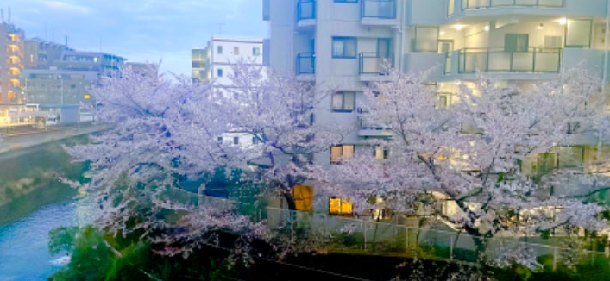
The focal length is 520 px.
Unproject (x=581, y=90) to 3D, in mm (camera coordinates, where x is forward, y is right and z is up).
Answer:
(11576, 6243, 1142)

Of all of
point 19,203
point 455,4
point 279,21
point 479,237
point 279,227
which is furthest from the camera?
point 19,203

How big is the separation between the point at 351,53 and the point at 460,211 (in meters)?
7.49

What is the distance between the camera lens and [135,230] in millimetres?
14694

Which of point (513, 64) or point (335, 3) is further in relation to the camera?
point (335, 3)

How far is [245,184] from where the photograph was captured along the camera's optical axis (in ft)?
45.6

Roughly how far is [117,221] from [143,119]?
9.63ft

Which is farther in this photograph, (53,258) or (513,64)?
(53,258)

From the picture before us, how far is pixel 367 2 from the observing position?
15.9 m

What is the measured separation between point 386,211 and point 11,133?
33.5m

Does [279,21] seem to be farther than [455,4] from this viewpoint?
Yes

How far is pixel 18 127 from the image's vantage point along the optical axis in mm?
40051

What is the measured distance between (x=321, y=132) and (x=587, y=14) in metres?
7.68

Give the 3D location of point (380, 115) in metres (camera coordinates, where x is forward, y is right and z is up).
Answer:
(11.51, 1.68, 0.55)

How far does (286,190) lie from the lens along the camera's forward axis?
42.1 feet

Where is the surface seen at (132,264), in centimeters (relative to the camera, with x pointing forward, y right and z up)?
(1377, -458, -329)

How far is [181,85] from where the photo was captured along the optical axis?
15999mm

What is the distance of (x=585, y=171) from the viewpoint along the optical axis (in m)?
11.4

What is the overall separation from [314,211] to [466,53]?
5974 millimetres

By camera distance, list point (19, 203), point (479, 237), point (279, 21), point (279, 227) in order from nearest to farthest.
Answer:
point (479, 237)
point (279, 227)
point (279, 21)
point (19, 203)

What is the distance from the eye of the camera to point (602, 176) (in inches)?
435

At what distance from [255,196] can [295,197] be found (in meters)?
1.71

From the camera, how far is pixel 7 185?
3086 cm
